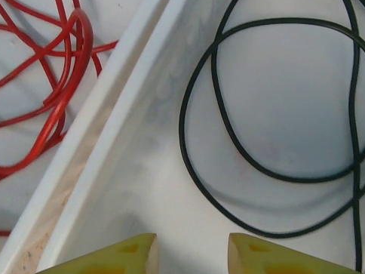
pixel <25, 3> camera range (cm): 17.0
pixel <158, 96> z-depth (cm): 13.9
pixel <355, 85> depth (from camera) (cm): 16.3
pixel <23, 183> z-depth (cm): 16.4
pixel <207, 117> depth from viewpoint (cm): 16.5
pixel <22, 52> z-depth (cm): 16.9
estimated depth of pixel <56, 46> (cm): 16.6
